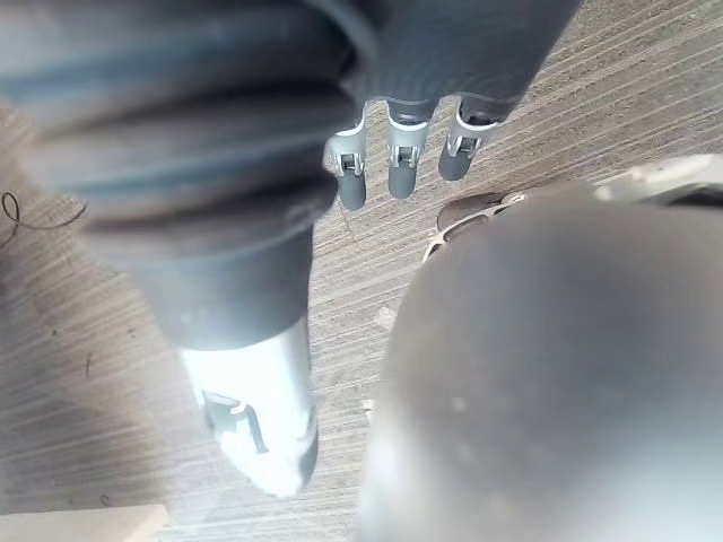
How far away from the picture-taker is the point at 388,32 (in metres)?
0.065

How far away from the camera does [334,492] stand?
33.12 inches

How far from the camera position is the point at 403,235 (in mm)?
644

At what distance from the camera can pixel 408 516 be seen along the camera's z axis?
12.4 centimetres

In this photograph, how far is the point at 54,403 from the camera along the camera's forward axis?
3.659 ft

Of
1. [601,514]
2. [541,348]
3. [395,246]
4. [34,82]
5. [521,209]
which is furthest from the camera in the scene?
[395,246]

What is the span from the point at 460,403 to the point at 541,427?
26mm

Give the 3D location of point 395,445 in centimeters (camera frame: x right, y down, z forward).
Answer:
(1.7, 6.3, 13.3)

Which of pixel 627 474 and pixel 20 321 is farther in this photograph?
pixel 20 321

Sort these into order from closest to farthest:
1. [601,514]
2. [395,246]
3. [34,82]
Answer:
1. [34,82]
2. [601,514]
3. [395,246]

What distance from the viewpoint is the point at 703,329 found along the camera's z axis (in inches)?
4.49

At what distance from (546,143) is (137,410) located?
1.195 metres

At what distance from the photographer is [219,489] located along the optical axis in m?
0.964

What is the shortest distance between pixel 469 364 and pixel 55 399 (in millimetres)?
1447

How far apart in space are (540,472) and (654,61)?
2.170ft

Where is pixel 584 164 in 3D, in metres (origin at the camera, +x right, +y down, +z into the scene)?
(0.369, -0.190, 0.542)

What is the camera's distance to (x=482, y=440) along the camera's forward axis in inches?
4.57

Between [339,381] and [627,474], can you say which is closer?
[627,474]

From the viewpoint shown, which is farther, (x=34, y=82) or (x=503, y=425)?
(x=503, y=425)

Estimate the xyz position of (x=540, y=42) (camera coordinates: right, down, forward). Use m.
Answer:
(0.041, -0.053, 0.074)

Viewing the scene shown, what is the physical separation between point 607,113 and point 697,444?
60.3 centimetres

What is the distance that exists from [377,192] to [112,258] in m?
0.620

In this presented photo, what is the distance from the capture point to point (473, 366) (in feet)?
0.427
